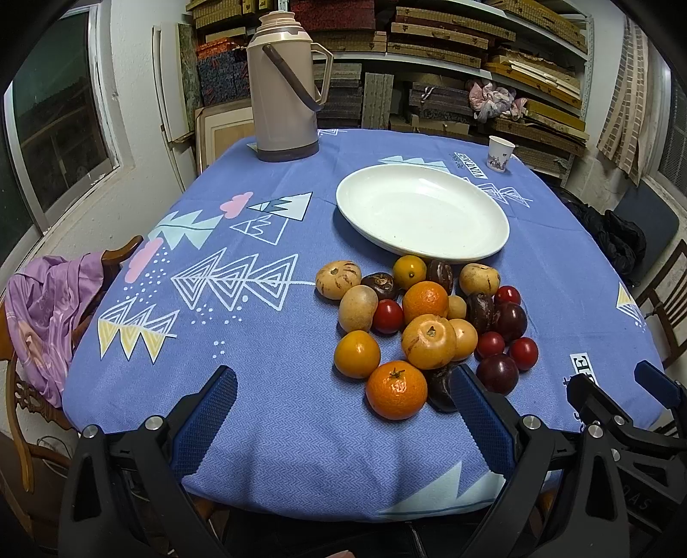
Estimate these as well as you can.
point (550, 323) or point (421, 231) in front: Point (550, 323)
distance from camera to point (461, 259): 267 mm
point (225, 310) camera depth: 263 mm
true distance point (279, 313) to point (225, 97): 1662 mm
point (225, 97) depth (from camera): 1171 mm
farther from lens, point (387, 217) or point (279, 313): Point (387, 217)
